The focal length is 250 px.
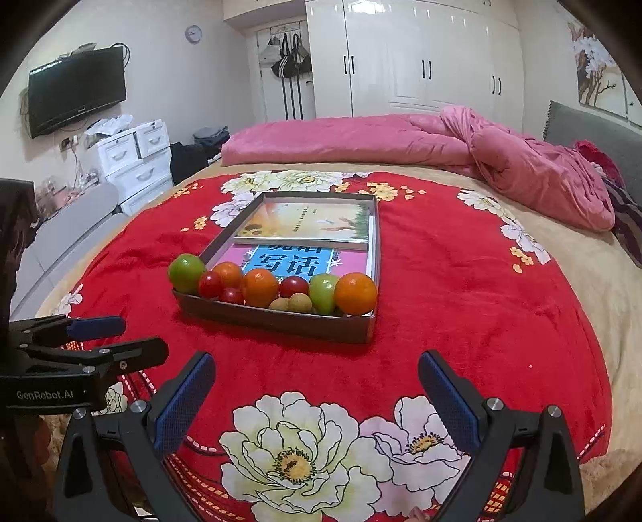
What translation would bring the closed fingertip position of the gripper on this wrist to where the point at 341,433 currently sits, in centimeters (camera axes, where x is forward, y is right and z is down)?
(3.1, 1.6, 7.9)

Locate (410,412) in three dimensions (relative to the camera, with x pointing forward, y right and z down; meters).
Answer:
(0.160, 0.071, 0.101)

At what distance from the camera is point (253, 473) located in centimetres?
14.0

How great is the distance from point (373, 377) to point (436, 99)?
2.816m

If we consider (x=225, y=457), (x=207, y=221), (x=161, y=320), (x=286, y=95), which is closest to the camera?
(x=225, y=457)

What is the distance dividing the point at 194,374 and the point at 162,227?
0.462 meters

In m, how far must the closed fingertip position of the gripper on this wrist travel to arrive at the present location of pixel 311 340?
0.104

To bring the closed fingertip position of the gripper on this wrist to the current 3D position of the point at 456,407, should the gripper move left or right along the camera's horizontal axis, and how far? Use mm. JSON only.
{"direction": "right", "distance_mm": 48}

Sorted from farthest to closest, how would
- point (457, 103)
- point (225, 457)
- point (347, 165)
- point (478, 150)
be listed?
point (457, 103)
point (347, 165)
point (478, 150)
point (225, 457)

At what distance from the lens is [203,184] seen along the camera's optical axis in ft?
2.020

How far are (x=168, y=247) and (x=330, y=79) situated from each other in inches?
102.51

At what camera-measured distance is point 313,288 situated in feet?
0.775

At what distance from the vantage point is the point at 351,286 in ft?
0.667

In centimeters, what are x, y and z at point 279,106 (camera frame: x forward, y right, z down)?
(273.4, -53.9, -239.7)

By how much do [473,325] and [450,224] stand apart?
21.3 centimetres

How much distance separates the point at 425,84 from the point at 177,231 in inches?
106.78

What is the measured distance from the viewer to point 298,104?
268.5 centimetres

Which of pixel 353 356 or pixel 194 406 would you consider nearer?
pixel 194 406

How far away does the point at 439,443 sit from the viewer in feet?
0.449

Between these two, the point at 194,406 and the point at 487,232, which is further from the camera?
the point at 487,232

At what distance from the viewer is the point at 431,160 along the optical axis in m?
0.672

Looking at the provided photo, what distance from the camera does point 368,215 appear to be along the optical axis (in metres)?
0.402

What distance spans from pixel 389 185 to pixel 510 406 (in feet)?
1.567

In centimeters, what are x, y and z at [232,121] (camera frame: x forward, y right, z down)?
(238.2, -103.4, -192.4)

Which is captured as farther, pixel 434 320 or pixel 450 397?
pixel 434 320

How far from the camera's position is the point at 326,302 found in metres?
0.224

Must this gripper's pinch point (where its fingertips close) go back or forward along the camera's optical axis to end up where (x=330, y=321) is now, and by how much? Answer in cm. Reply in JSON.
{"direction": "forward", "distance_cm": 8.2}
